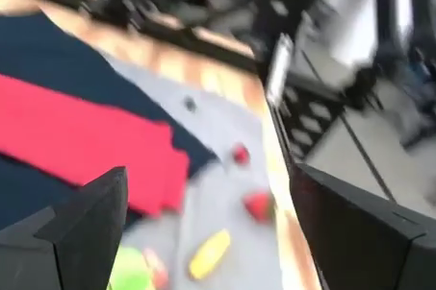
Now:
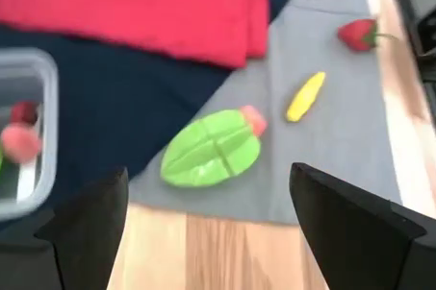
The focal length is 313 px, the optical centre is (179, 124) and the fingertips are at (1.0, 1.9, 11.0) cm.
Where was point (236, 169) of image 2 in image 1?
out of view
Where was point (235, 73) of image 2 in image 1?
[148, 222]
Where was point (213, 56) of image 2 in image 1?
[129, 200]
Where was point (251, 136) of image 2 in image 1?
[150, 287]
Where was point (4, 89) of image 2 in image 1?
out of view
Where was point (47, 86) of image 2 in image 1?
out of view
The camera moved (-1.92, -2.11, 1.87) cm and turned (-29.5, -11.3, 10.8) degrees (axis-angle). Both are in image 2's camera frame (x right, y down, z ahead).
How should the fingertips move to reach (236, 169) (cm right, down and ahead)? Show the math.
Same point in image 1: out of view, so can't triangulate
Depth by eye ≈ 24.4 cm
Right of the camera = (x - centre x) · depth / focal length = (236 - 179) · 24.4 / 313 = 4.4 cm
Down from the camera = (y - centre y) · depth / focal length = (169 - 124) · 24.4 / 313 = 3.5 cm
Offset = (right, down, depth) - fingertips = (4.4, 3.5, 24.4) - (1.0, 1.9, 11.0) = (3.4, 1.6, 13.4) cm
Would the fingertips close on that exact spot? no
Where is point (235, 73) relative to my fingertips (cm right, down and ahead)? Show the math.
Same point in image 1: (148, 222)
Lens distortion: small
Without the rotation = (148, 222) rotated by (29.5, 11.3, -10.8) degrees = (214, 55)
Shift in x = 214 - 235 = -21 px
Pixels from centre = 214 - 179 = 35 px
Depth = (focal length · move right - pixels from centre · move ahead) / shift = (313 · (-1.92) - 35 · 1.87) / (-21) = (-600.96 - 65.45) / (-21) = -666.41 / (-21) = 31.7 cm
Right of the camera = (x - centre x) · depth / focal length = (235 - 179) · 31.7 / 313 = 5.7 cm
Down from the camera = (y - centre y) · depth / focal length = (73 - 124) · 31.7 / 313 = -5.2 cm
Offset = (right, down, depth) - fingertips = (5.7, -5.2, 31.7) - (1.0, 1.9, 11.0) = (4.7, -7.1, 20.7) cm
Would the fingertips close on that exact spot? no
